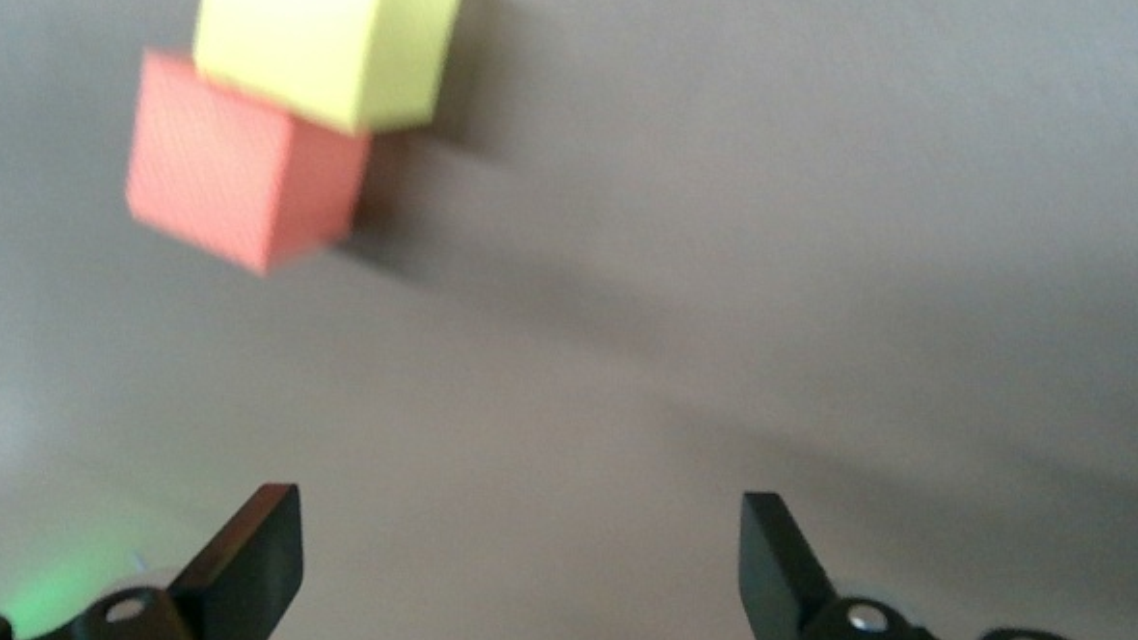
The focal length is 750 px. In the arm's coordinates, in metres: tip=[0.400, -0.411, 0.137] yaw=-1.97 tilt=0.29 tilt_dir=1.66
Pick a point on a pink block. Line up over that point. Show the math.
Pink block: pixel (243, 180)
Where the gripper would land: (633, 325)
Offset right in the image ≈ -0.125 m
Offset up in the image ≈ 0.065 m
Image right, in the arm's axes = (cos(yaw), sin(yaw)) = (cos(-1.97), sin(-1.97)) = (-0.389, -0.921)
Image up, in the arm's axes = (-sin(yaw), cos(yaw)) = (0.921, -0.389)
Move = offset right × image right + offset up × image up = -0.125 × (-0.389, -0.921) + 0.065 × (0.921, -0.389) = (0.108, 0.090) m
New position = tip + move = (0.400, -0.411) + (0.108, 0.090) = (0.508, -0.321) m
Length of the move = √(0.108² + 0.090²) = 0.141 m
Lined up before the move (within 0.02 m)? 0.141 ≥ 0.02, so no
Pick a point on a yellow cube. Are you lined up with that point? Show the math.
Yellow cube: pixel (325, 16)
Where the gripper would land: (633, 325)
Offset right in the image ≈ -0.088 m
Offset up in the image ≈ 0.118 m
Image right, in the arm's axes = (cos(yaw), sin(yaw)) = (cos(-1.97), sin(-1.97)) = (-0.389, -0.921)
Image up, in the arm's axes = (-sin(yaw), cos(yaw)) = (0.921, -0.389)
Move = offset right × image right + offset up × image up = -0.088 × (-0.389, -0.921) + 0.118 × (0.921, -0.389) = (0.143, 0.035) m
New position = tip + move = (0.400, -0.411) + (0.143, 0.035) = (0.543, -0.376) m
Length of the move = √(0.143² + 0.035²) = 0.147 m
Lined up (within 0.02 m)? 0.147 ≥ 0.02, so no
